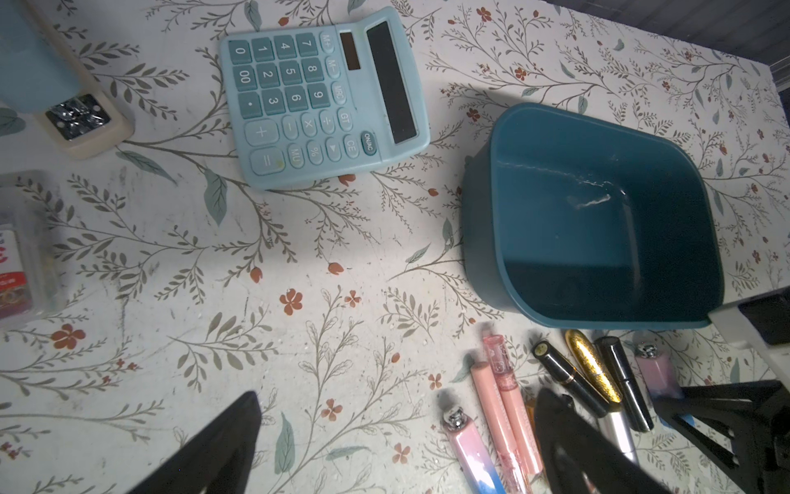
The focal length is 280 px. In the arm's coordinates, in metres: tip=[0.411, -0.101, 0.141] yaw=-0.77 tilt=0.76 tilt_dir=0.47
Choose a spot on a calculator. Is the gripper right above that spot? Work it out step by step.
Calculator: at (325, 89)
Where the gripper would land: (347, 357)
Offset right in the image ~ -0.030 m
Offset up in the image ~ 0.191 m
Image right, in the arm's axes = (cos(yaw), sin(yaw)) = (cos(-0.77), sin(-0.77)) = (0.718, -0.696)
Image up, in the arm's axes = (-sin(yaw), cos(yaw)) = (0.696, 0.718)
Move = offset right * image right + offset up * image up = -0.030 * (0.718, -0.696) + 0.191 * (0.696, 0.718) = (0.111, 0.158) m
Target = tip + move = (0.411, -0.101) + (0.111, 0.158) = (0.522, 0.057) m
Distance to move = sqrt(0.111**2 + 0.158**2) = 0.193 m
Lined up (within 0.02 m)? 0.193 >= 0.02, so no
